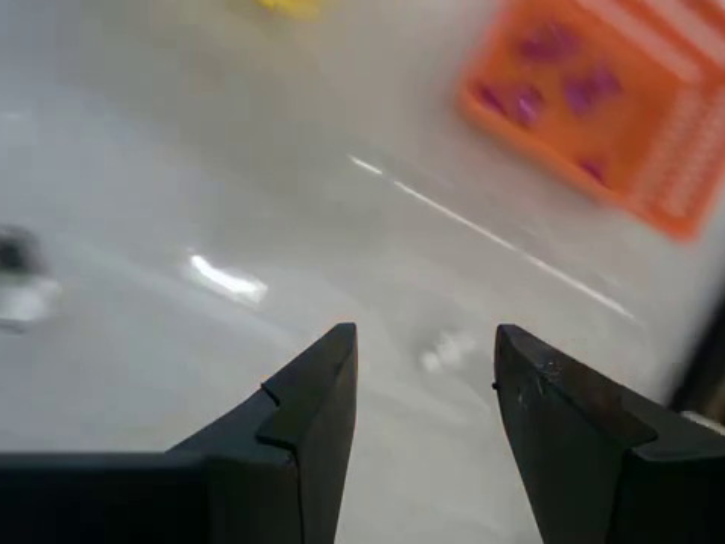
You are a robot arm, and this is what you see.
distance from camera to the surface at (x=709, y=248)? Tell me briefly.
About 31.8cm from the camera.
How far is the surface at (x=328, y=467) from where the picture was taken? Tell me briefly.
The camera is 7.4cm from the surface at (x=328, y=467).
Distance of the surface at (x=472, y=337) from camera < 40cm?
yes
